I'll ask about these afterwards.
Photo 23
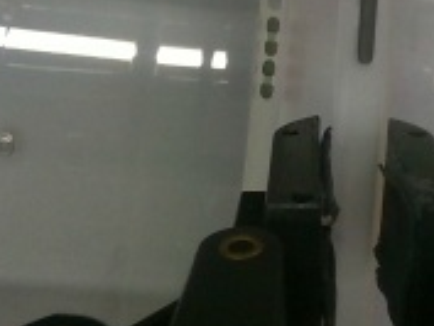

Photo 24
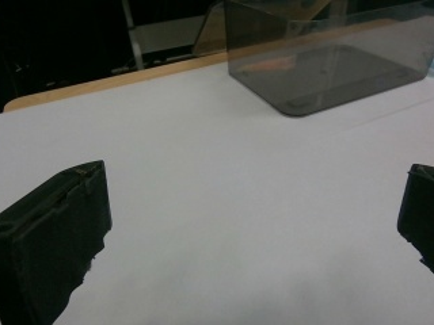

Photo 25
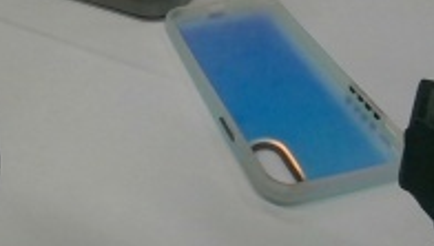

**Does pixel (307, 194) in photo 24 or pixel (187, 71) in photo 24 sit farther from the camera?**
Pixel (187, 71) in photo 24

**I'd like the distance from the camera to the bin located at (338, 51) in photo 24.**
28.6cm

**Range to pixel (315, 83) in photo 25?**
26.5cm

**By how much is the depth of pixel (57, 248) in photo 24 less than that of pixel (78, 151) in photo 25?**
15.1cm

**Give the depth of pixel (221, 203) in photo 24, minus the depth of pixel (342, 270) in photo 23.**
13.9cm

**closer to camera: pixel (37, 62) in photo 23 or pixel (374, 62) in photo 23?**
Pixel (374, 62) in photo 23

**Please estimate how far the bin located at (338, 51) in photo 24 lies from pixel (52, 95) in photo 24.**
40.0cm

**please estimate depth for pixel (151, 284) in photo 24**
18.1cm

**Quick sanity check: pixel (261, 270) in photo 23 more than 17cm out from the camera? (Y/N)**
N

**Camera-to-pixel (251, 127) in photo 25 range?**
23.7cm

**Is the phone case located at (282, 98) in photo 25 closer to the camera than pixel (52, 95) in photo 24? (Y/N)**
Y

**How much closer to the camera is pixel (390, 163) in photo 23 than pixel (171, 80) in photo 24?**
33.1cm

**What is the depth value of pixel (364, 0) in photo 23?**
8.6cm

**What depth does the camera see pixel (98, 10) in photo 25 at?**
29.9cm

